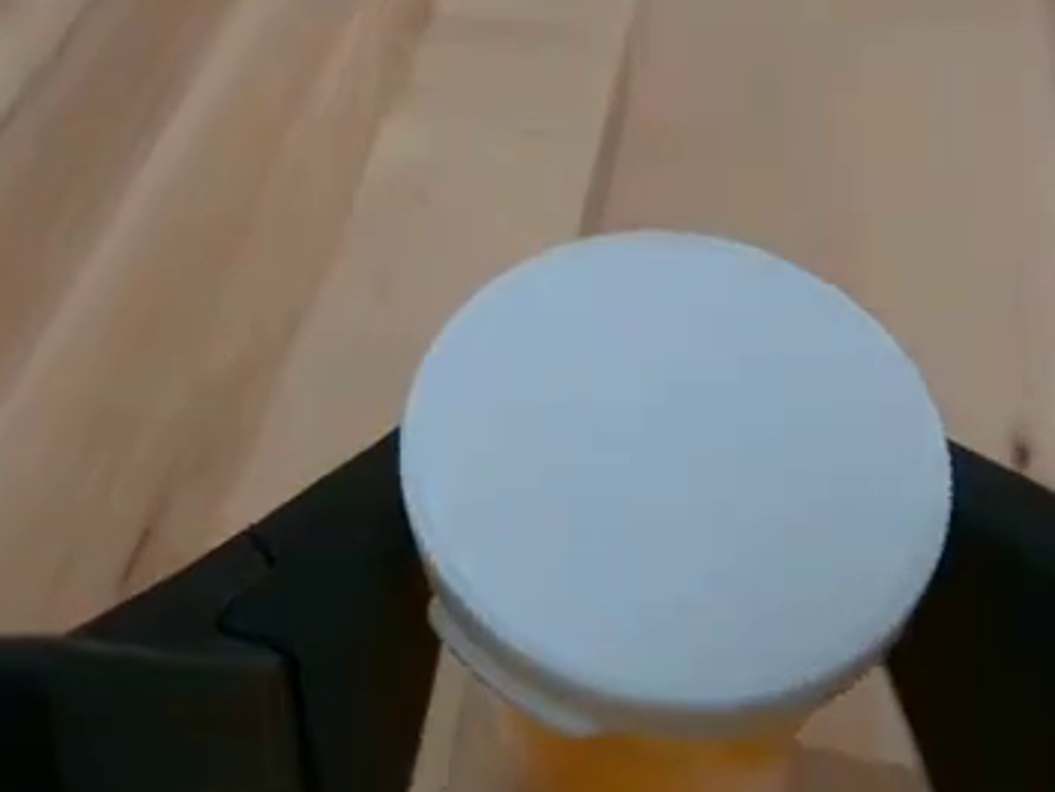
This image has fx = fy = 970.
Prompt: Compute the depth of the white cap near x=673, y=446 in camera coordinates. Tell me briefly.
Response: Depth: 7.9 cm.

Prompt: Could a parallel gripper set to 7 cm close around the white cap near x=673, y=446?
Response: Yes.

